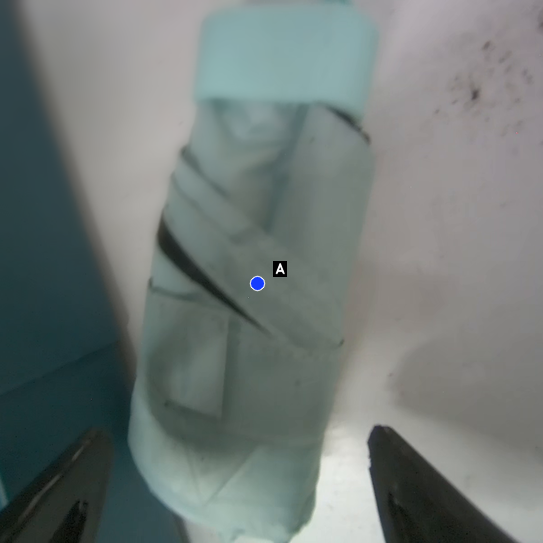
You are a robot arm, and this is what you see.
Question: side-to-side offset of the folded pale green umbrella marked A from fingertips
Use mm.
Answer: Probably 6 mm to the right.

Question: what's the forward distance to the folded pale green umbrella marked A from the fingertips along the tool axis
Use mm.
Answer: 15 mm.

